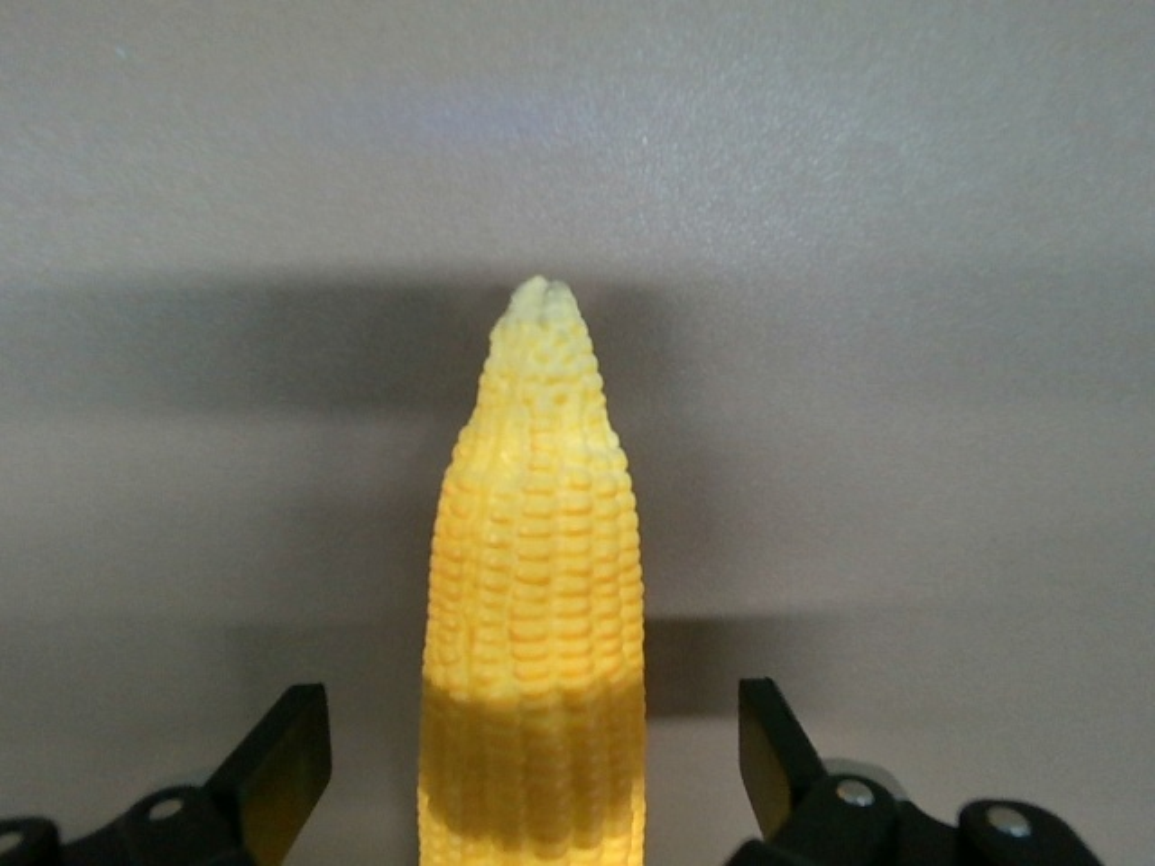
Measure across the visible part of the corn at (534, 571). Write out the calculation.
Actual span: about 3.9 cm
Opposite edges: (432, 571), (639, 571)
Span in the image = 639 - 432 = 207 px
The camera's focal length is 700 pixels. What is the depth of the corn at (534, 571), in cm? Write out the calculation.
Depth = focal length * actual span / span in the image = 700 * 3.9 / 207 = 13.2 cm
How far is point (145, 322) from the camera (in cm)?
14.8
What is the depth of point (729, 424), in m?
0.151
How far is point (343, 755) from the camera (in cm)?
17.4
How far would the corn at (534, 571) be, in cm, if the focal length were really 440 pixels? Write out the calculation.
Depth = focal length * actual span / span in the image = 440 * 3.9 / 207 = 8.3 cm
